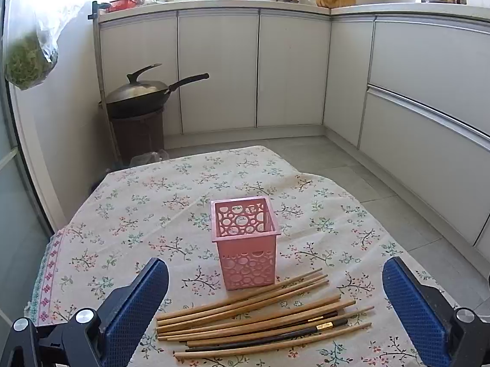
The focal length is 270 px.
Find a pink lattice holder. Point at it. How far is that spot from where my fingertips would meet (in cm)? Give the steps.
Where the fingertips would meet: at (276, 256), depth ≈ 13.1 cm
Pink lattice holder: at (245, 225), depth ≈ 36.3 cm
Ahead = object depth − fingertip depth = 36.3 − 13.1 = 23.2 cm
Right of the fingertips ≈ -4.4 cm
Down from the fingertips ≈ 1.8 cm
Total distance = √(ahead² + right² + down²) = √(23.2² + (-4.4)² + 1.8²) = 23.7 cm
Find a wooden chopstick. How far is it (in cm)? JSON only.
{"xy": [316, 338], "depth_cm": 27.2}
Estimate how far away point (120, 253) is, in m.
0.369
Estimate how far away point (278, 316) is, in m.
0.302
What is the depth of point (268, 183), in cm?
56.0
